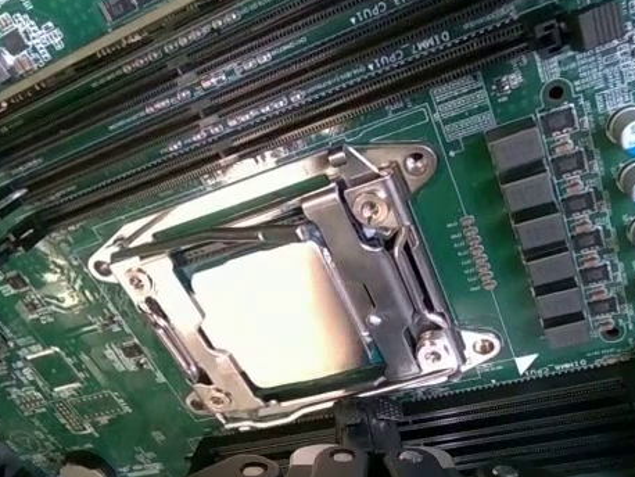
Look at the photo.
Which sits closer to the camera, the cpu at (x=273, y=319) or the green motherboard at (x=60, y=372), in this frame?
A: the cpu
B: the green motherboard
A
How far is the point at (x=65, y=99) from me, looking through this camera?
A: 0.216 meters
B: 0.134 meters
C: 0.347 meters
B
closer one? the point at (x=375, y=359) / the point at (x=551, y=124)
A: the point at (x=375, y=359)
B: the point at (x=551, y=124)
B
What distance separates the metal-framed socket at (x=401, y=240) from the cpu at (x=273, y=319)?
A: 0.042 meters
B: 0.025 meters
A
quick q: the metal-framed socket at (x=401, y=240) farther from cam than the point at (x=9, y=384)?
A: No
B: Yes
A
What distance separates the point at (x=158, y=36) from the camera?
A: 0.196 meters
B: 0.122 meters
B
